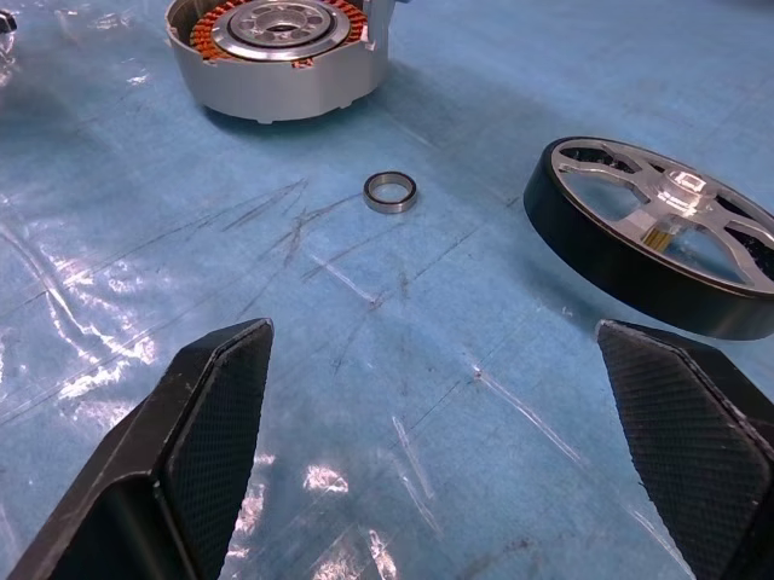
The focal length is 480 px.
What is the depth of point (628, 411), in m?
0.091
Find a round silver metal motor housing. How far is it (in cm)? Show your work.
Location: (256, 85)
Endpoints: (177, 61), (387, 61)
Size in the image = 387 - 177 = 210 px
Physical size ≈ 9.0 cm
Distance from the camera = focal length * physical size / size in the image = 480 * 9.0 / 210 = 20.6 cm
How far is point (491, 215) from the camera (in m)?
0.175
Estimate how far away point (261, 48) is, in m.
0.195
